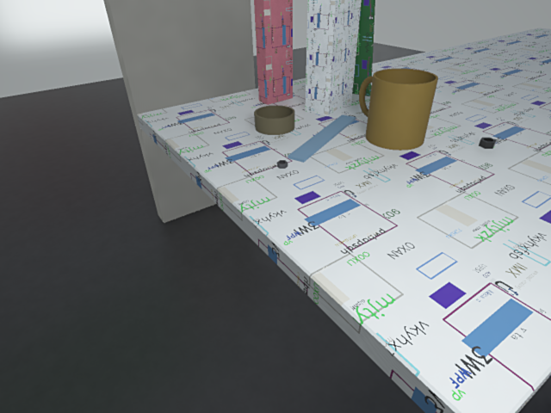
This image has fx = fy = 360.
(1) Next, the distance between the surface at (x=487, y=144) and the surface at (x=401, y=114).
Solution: 0.14 m
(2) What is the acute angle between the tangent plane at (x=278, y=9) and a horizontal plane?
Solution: 90 degrees
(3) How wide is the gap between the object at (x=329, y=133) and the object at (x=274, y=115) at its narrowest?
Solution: 0.05 m
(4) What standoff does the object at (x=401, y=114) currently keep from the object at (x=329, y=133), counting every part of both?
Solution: 0.03 m
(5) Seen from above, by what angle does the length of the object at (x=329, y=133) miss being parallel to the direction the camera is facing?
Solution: 33 degrees
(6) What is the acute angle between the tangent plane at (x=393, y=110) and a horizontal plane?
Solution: 90 degrees
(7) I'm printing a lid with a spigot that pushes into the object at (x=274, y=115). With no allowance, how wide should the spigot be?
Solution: 0.06 m
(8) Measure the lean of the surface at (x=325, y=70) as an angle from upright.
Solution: 0 degrees
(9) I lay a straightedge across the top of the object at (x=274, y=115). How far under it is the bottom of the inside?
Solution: 0.02 m
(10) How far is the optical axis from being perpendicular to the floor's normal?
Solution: 34 degrees
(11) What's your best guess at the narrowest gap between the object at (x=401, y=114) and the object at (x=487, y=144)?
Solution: 0.08 m
